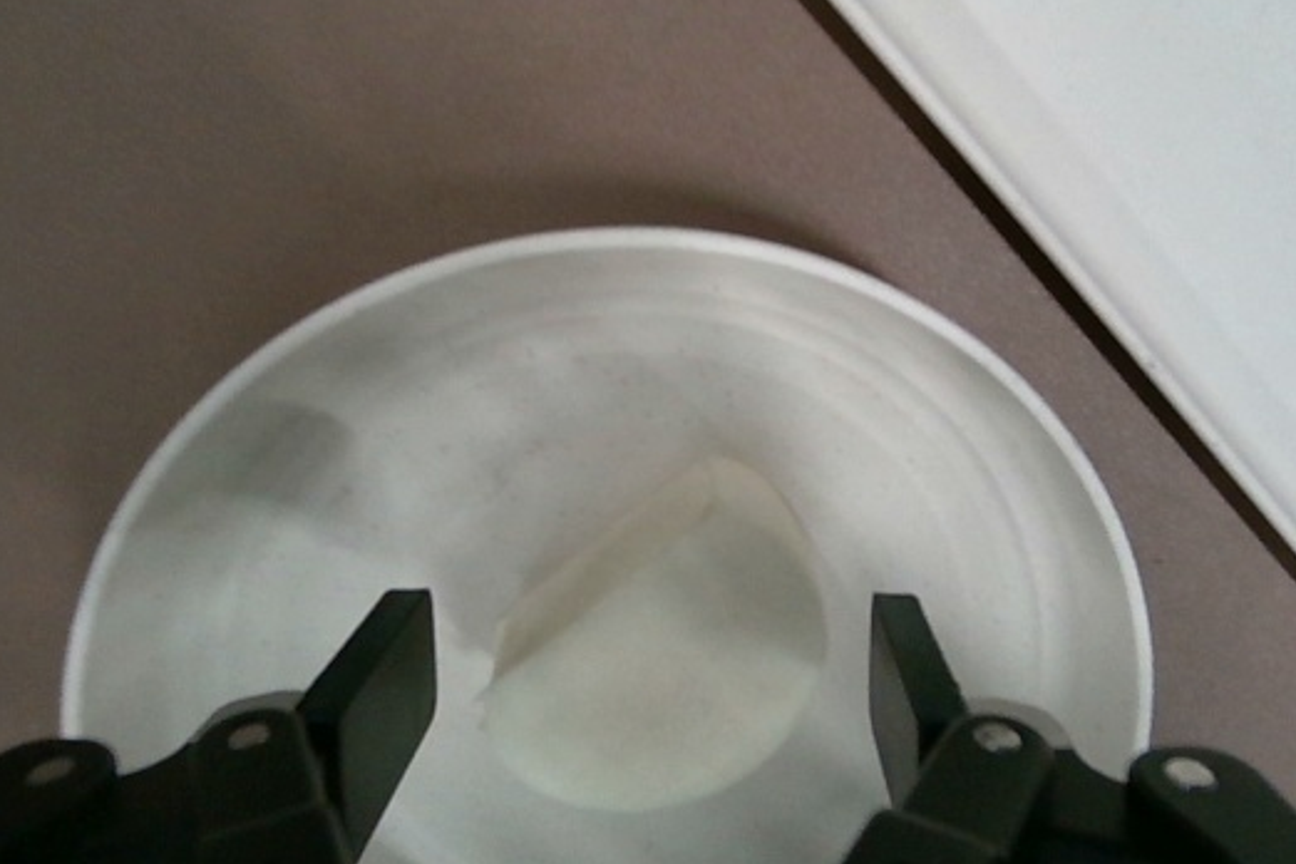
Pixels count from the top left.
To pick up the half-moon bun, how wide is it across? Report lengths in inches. 3.0
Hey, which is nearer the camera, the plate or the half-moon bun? plate
